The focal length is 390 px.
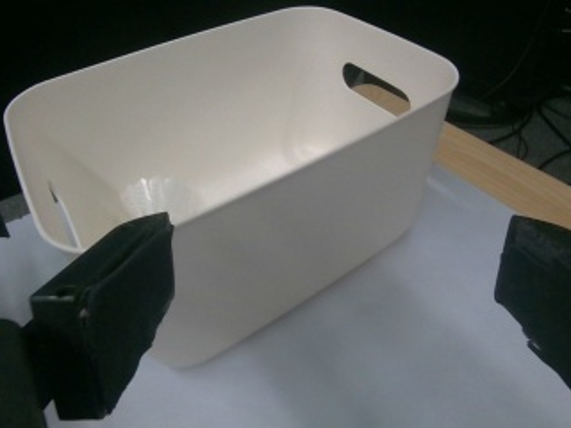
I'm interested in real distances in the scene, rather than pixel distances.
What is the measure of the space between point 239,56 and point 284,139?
0.339 feet

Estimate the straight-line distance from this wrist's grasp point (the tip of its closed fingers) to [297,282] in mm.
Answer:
154

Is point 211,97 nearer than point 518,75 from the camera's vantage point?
Yes

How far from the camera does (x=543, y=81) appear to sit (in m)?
1.472

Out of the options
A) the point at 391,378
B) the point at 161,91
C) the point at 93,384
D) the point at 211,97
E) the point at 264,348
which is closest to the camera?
the point at 93,384

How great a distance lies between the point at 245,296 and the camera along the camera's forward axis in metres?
0.236

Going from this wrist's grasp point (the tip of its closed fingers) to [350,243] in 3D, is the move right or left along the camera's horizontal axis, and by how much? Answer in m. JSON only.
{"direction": "right", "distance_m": 0.034}

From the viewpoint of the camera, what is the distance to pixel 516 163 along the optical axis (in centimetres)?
42.8

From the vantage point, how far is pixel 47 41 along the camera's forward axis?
0.990 m

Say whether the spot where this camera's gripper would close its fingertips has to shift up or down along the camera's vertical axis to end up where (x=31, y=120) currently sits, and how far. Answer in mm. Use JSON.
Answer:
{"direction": "up", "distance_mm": 71}

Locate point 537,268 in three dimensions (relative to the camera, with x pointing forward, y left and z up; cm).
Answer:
(7.8, -5.2, -1.1)

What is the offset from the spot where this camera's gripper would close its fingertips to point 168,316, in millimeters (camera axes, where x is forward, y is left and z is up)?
(96, 74, -46)

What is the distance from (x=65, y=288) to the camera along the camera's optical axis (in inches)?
2.47

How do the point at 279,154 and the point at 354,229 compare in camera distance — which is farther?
the point at 279,154

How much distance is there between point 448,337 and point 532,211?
19.0 cm

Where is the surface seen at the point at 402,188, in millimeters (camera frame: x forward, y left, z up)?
(266, -81, 18)

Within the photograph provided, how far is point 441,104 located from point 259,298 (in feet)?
0.535

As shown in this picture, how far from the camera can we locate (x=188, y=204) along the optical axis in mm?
374

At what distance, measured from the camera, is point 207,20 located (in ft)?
3.835

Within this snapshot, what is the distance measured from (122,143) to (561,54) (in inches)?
67.38

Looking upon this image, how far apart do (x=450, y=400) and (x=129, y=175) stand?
11.78 inches

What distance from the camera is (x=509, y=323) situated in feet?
0.909

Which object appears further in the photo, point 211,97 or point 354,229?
point 211,97

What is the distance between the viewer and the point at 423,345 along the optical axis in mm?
271

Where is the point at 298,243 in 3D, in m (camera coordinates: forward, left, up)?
(0.231, -0.008, -0.018)

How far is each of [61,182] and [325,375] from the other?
228mm

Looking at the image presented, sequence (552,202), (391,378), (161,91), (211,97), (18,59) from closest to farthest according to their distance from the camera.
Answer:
(391,378) → (161,91) → (211,97) → (552,202) → (18,59)
